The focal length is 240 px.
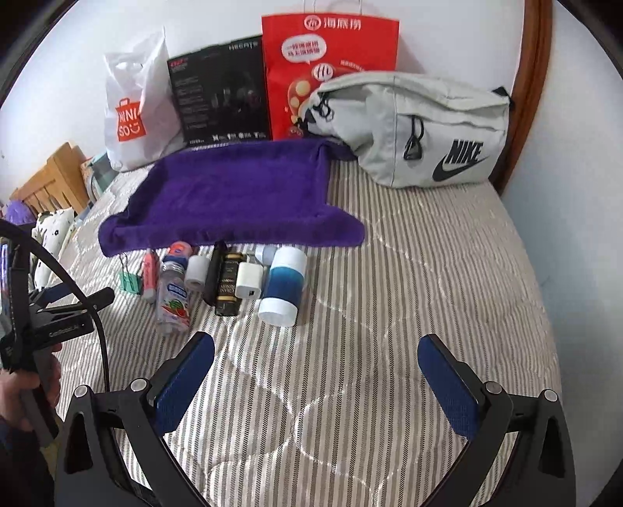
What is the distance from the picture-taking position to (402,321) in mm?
232

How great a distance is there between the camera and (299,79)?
322 mm

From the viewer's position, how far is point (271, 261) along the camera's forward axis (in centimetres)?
26.0

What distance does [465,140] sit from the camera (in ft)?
0.937

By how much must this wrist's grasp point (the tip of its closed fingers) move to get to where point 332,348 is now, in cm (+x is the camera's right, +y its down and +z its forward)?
(1.4, 4.2, 8.8)

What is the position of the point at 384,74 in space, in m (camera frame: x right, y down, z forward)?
(0.088, -0.249, 0.230)

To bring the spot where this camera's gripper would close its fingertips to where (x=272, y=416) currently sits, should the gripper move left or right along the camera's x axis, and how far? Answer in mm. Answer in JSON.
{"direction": "left", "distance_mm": 40}

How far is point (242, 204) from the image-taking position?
329 millimetres

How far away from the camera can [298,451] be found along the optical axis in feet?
0.531

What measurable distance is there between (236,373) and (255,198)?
24.1cm

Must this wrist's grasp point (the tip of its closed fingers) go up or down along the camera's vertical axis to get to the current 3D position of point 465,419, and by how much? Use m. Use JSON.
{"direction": "down", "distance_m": 0.017}

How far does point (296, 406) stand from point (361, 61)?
0.487 meters

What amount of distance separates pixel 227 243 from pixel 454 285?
286 mm

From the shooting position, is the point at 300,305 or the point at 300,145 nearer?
the point at 300,305

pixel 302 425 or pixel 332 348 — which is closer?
pixel 302 425

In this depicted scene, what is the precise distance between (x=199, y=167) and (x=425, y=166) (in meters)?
0.394

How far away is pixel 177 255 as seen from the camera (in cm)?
26.0

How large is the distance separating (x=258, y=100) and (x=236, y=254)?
324 millimetres

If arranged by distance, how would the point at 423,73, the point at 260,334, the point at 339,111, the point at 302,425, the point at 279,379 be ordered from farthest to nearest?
1. the point at 423,73
2. the point at 339,111
3. the point at 260,334
4. the point at 279,379
5. the point at 302,425

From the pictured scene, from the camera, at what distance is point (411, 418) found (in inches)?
6.86

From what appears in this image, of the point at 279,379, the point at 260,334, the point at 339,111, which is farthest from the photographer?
the point at 339,111

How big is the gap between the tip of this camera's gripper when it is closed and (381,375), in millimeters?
113

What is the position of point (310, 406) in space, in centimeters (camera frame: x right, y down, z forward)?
(-0.6, 12.4, 18.6)

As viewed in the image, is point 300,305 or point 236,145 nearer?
point 300,305

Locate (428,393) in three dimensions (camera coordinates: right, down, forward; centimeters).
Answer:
(10.7, 12.2, 18.7)

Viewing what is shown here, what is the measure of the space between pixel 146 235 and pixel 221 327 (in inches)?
7.02

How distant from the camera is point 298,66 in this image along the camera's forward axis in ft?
0.991
